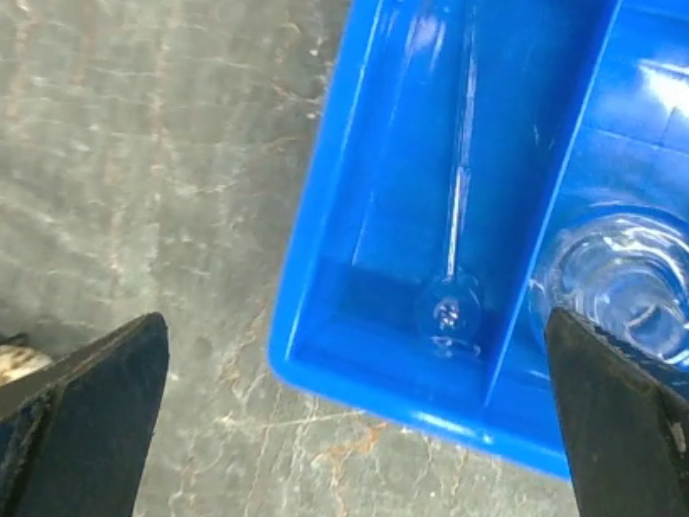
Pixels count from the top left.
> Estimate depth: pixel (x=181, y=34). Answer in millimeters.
342 millimetres.
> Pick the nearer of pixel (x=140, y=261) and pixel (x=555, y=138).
Pixel (x=555, y=138).
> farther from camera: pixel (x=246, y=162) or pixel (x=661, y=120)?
Pixel (x=246, y=162).
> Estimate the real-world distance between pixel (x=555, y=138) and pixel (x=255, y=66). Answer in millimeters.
153 millimetres.
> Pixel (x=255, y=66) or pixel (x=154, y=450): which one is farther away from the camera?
Pixel (x=154, y=450).
